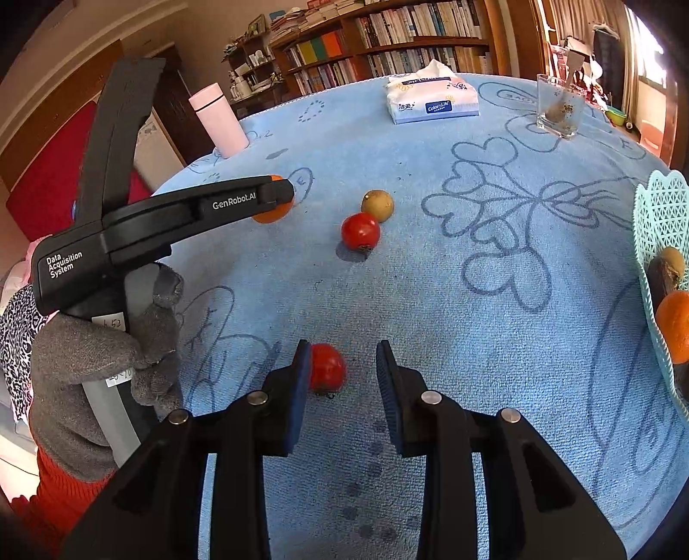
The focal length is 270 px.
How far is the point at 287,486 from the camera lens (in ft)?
0.341

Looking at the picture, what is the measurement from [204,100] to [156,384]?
479 millimetres

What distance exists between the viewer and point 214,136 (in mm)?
418

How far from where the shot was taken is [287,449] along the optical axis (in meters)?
0.064

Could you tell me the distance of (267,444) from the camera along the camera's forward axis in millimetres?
64

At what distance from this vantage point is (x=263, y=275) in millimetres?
207

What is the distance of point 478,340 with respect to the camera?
12.5 cm

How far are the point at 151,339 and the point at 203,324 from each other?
8.9 cm

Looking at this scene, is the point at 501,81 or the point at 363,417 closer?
the point at 363,417

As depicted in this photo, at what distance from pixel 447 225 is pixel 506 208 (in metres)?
0.053

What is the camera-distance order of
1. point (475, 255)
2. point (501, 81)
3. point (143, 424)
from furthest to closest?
point (501, 81)
point (475, 255)
point (143, 424)

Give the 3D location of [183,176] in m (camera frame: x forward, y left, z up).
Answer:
(0.405, 0.296, 0.198)

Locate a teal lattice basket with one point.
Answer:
(659, 207)

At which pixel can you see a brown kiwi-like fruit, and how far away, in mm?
[378,205], 189 mm

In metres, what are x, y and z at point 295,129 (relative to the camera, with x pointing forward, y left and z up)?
(0.405, 0.080, 0.267)

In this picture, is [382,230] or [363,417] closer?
[363,417]

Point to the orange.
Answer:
(269, 213)

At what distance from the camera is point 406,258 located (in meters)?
0.174

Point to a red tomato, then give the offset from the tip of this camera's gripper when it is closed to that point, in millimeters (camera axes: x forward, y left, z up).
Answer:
[328, 369], offset (-6, 7, -6)

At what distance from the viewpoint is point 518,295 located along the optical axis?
13.1 cm

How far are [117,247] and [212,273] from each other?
16.9 centimetres
